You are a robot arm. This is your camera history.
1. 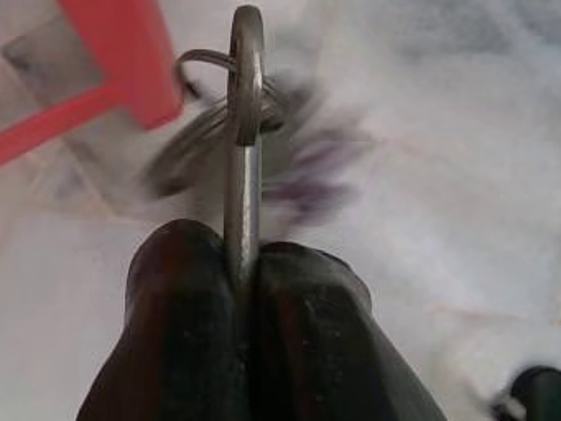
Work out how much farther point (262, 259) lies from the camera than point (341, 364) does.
2.2 centimeters
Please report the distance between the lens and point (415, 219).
68.6 centimeters
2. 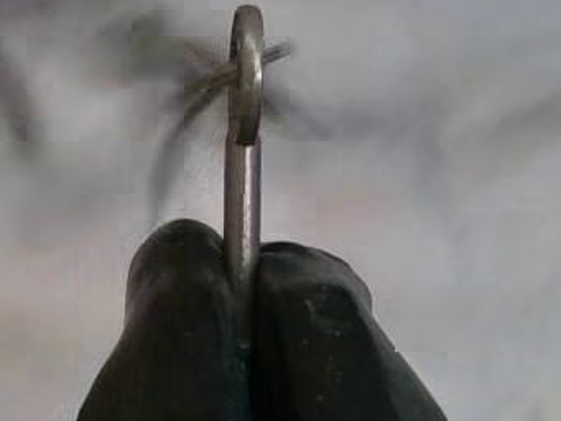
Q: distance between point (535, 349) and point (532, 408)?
6.1 centimeters
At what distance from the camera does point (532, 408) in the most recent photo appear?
70.8 centimeters
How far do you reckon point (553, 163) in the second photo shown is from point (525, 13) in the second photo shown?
19.4 centimeters
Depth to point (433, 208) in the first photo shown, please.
69.1 centimeters
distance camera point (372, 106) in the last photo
81.0 centimeters
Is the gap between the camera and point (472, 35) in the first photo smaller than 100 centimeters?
Yes
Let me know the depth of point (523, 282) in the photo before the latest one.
69.4 centimeters
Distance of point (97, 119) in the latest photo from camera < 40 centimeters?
No
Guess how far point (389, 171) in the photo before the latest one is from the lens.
68.9 centimeters
